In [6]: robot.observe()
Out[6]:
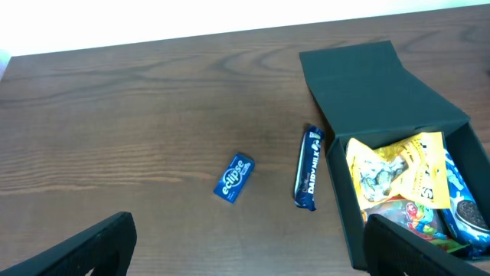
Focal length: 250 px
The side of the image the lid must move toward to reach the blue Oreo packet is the left.
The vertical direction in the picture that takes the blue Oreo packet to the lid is up.
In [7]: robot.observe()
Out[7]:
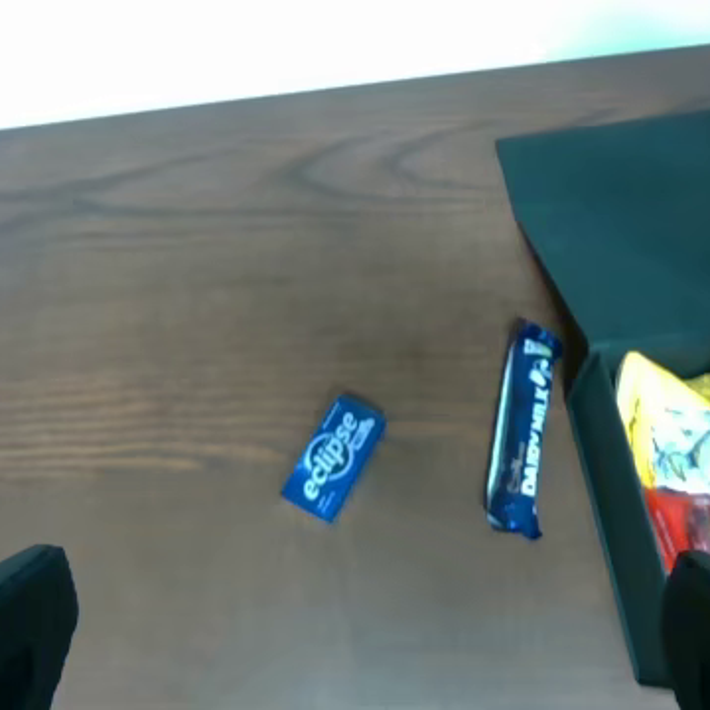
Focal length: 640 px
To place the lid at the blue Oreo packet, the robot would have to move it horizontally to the left in the image.
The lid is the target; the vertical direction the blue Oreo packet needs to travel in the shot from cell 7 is up.
